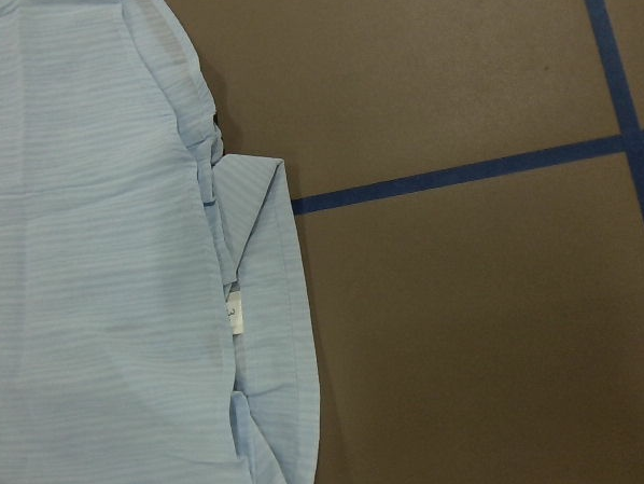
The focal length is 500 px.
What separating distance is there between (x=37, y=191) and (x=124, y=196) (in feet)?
0.221

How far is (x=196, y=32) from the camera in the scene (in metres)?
0.342

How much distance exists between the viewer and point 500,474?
0.831 feet

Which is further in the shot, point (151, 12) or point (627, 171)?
point (151, 12)

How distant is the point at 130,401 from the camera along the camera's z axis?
0.985ft

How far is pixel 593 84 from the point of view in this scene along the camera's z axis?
10.90 inches

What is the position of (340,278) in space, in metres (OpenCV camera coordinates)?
(0.011, 0.021, 0.289)

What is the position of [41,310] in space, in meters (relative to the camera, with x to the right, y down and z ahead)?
(-0.184, 0.045, 0.326)

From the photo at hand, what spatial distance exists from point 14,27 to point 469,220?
0.362 m

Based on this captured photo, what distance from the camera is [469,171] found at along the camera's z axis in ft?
0.931

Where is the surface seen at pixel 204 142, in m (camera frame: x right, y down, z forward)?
(-0.076, -0.064, 0.319)

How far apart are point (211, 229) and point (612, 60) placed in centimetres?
24.9

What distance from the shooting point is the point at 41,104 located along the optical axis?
1.182 feet

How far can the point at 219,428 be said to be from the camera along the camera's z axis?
0.284m

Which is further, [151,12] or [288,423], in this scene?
[151,12]

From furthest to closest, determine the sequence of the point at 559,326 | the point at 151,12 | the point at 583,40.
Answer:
the point at 151,12 → the point at 583,40 → the point at 559,326

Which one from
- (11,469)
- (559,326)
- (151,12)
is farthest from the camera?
(151,12)

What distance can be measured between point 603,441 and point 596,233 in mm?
105

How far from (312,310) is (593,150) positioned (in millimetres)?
178

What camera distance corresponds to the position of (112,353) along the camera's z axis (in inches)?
12.14

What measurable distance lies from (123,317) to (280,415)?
0.388ft

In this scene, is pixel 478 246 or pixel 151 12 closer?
pixel 478 246

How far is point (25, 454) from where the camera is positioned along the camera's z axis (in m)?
0.311
